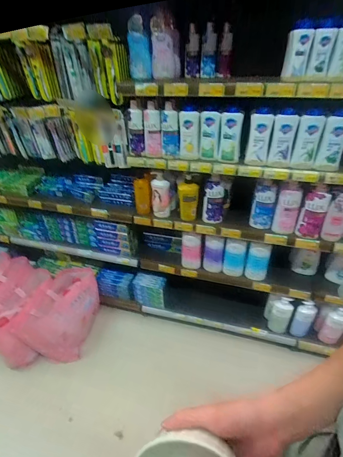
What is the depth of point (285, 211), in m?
1.04
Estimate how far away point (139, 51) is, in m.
0.94
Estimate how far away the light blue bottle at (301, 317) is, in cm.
134.3
